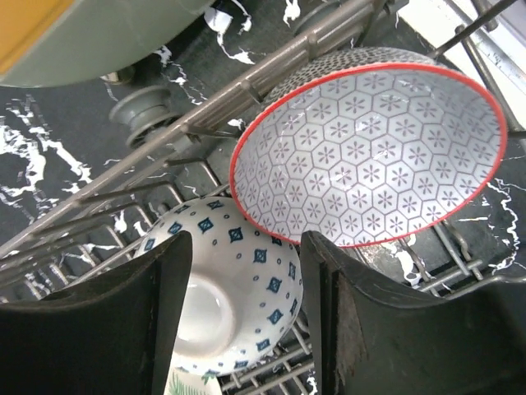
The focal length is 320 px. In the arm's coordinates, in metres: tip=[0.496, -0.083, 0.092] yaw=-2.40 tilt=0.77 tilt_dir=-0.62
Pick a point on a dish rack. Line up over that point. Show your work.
Dish rack: pixel (103, 197)
Spot straight below the gripper: (255, 226)
Error right in the image ≈ -0.067 m
Error up in the image ≈ 0.017 m
Image right, in the arm's axes = (cos(yaw), sin(yaw)) = (cos(-2.40), sin(-2.40)) = (-0.737, -0.675)
Image up, in the arm's axes = (-sin(yaw), cos(yaw)) = (0.675, -0.737)
Move = error right × image right + error up × image up = -0.067 × (-0.737, -0.675) + 0.017 × (0.675, -0.737) = (0.061, 0.033) m
New position = tip + move = (0.496, -0.083) + (0.061, 0.033) = (0.557, -0.050) m
Distance to move = √(0.061² + 0.033²) = 0.069 m
Lined up already (within 0.02 m)? 0.069 ≥ 0.02, so no
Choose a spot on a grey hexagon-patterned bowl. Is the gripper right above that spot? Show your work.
Grey hexagon-patterned bowl: pixel (375, 141)
Spot straight below the gripper: (255, 226)
Error right in the image ≈ 0.064 m
Error up in the image ≈ 0.046 m
Image right, in the arm's axes = (cos(yaw), sin(yaw)) = (cos(-2.40), sin(-2.40)) = (-0.737, -0.675)
Image up, in the arm's axes = (-sin(yaw), cos(yaw)) = (0.675, -0.737)
Move = error right × image right + error up × image up = 0.064 × (-0.737, -0.675) + 0.046 × (0.675, -0.737) = (-0.016, -0.077) m
New position = tip + move = (0.496, -0.083) + (-0.016, -0.077) = (0.480, -0.160) m
Distance to move = √((-0.016)² + (-0.077)²) = 0.079 m
Lined up (within 0.02 m)? 0.079 ≥ 0.02, so no
